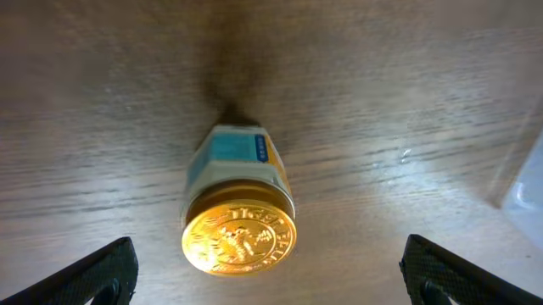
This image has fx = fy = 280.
To reach the container at (238, 240), the hand has to go left.
The distance from the camera to the container at (238, 240) is 9 cm.
